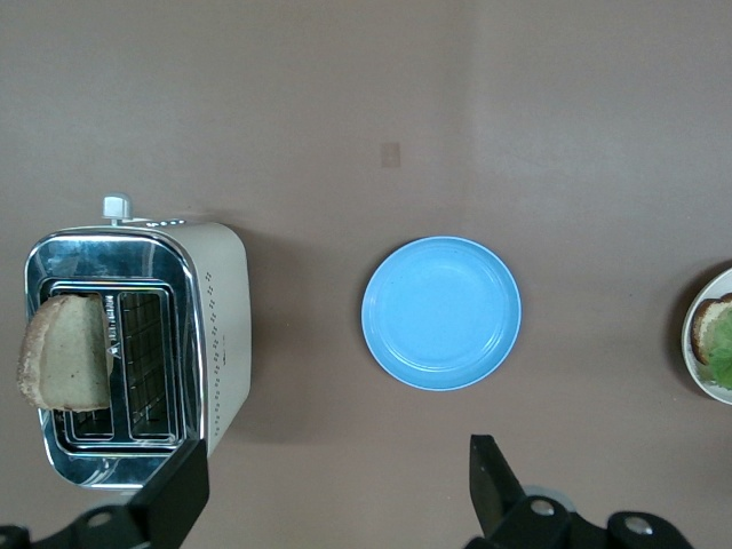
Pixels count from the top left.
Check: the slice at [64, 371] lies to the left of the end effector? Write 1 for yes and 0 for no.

1

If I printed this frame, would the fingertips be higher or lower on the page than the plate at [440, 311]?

Lower

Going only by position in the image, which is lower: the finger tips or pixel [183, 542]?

Pixel [183, 542]

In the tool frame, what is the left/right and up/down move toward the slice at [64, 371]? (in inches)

9.6 inches to the left, then 1.3 inches down

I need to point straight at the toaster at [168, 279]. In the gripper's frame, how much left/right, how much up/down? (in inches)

6.4 inches to the left, then 1.7 inches up

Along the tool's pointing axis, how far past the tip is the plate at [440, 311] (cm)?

40.2 centimeters

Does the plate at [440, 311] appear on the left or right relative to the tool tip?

Right

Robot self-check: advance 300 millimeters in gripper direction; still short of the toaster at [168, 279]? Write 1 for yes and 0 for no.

0

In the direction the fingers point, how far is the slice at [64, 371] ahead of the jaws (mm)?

200 millimeters

